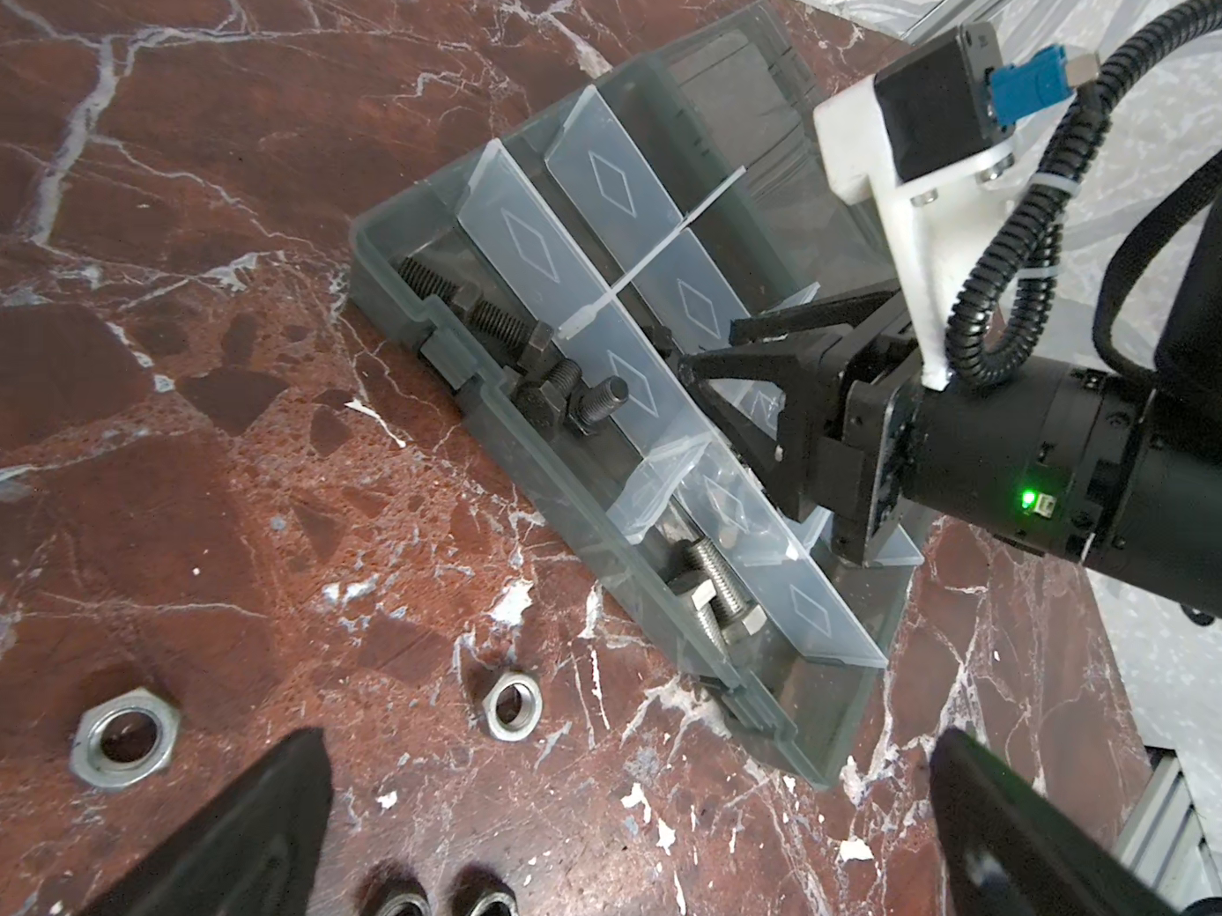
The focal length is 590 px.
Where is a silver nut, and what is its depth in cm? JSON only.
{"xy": [125, 733], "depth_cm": 18.2}
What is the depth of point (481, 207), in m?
0.26
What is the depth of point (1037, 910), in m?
0.07
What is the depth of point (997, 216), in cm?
16.6
